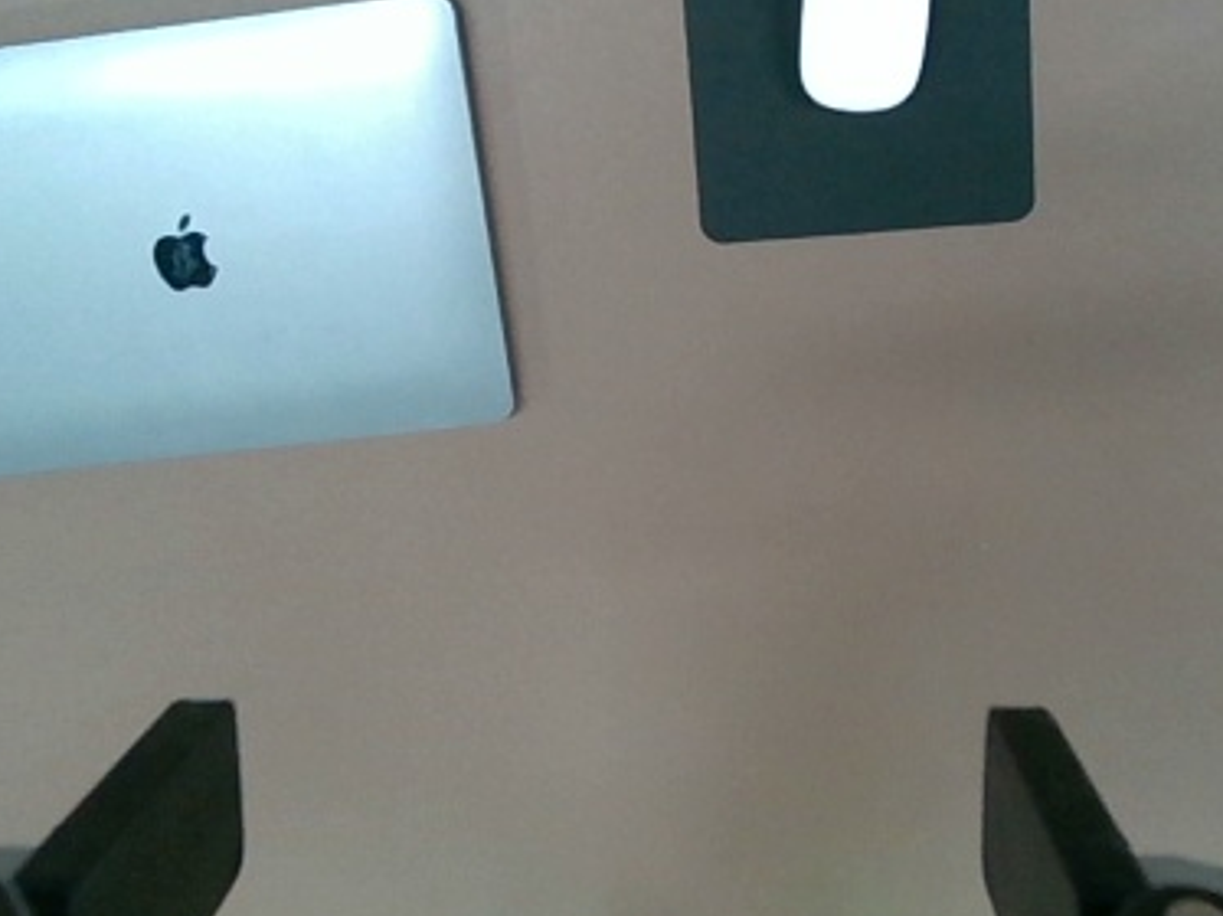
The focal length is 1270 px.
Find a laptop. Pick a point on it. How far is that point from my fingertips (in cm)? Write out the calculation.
Where the fingertips would meet: at (611, 771), depth ≈ 16.4 cm
Laptop: at (204, 237), depth ≈ 62.3 cm
Ahead = object depth - fingertip depth = 62.3 - 16.4 = 45.9 cm
Right of the fingertips ≈ -22.9 cm
Down from the fingertips ≈ -8.9 cm
Total distance = sqrt(ahead^2 + right^2 + down^2) = sqrt(45.9^2 + (-22.9)^2 + (-8.9)^2) = 52.1 cm
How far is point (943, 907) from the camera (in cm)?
71.2
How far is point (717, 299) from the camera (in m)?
0.638
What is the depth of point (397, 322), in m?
0.632
